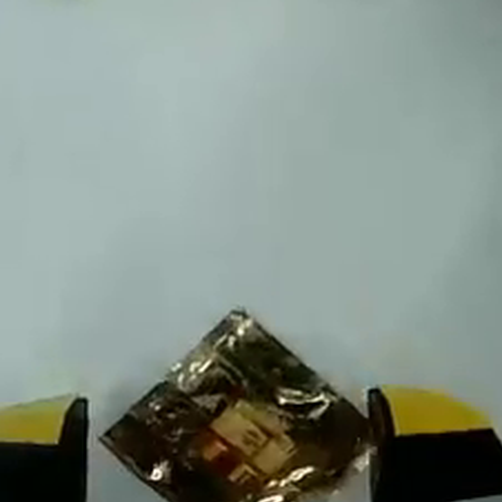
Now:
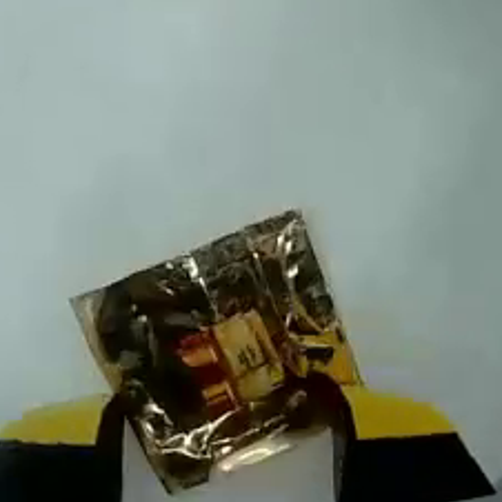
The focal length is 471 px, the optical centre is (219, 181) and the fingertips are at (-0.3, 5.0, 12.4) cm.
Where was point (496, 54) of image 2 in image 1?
out of view
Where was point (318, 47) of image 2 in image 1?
[356, 95]
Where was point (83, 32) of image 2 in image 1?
[136, 70]
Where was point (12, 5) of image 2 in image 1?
[66, 38]
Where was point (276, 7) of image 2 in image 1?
[318, 56]
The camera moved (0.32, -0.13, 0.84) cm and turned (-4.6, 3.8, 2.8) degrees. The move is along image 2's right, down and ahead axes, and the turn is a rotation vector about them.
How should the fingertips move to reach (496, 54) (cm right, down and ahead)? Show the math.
Match in image 1: out of view, so can't triangulate
Depth ≈ 13.1 cm
Right of the camera ≈ 9.1 cm
Down from the camera ≈ -4.2 cm
From the fingertips = (right, down, depth) − fingertips = (9.1, -4.2, 13.1) − (-0.3, 5.0, 12.4) = (9.4, -9.2, 0.7) cm
Between the fingers? no
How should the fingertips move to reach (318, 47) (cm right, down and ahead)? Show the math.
Match in image 1: (356, 95)
Lens distortion: small
With the camera's turn undone = (356, 95) rotated by (4.6, -3.8, -2.8) degrees = (320, 51)
Disparity in y = 51 − 47 = 4 px, too small to triangulate
Depth ≈ 13.2 cm
Right of the camera ≈ 2.9 cm
Down from the camera ≈ -3.9 cm
From the fingertips = (right, down, depth) − fingertips = (2.9, -3.9, 13.2) − (-0.3, 5.0, 12.4) = (3.2, -8.9, 0.8) cm
Between the fingers? no
